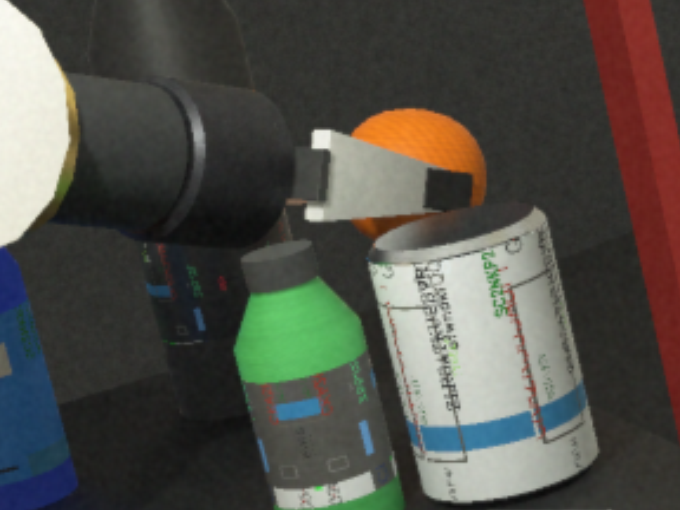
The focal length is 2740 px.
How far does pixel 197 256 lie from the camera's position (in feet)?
4.351

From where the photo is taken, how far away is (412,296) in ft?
3.566

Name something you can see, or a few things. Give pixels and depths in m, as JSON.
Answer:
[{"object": "can", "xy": [485, 355], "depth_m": 1.084}]

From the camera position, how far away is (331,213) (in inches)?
46.97

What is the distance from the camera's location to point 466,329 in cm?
108.2

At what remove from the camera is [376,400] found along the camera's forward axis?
1.118m

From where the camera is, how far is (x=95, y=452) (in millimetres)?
1341

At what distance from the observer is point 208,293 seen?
1330 millimetres

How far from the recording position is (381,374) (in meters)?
1.356
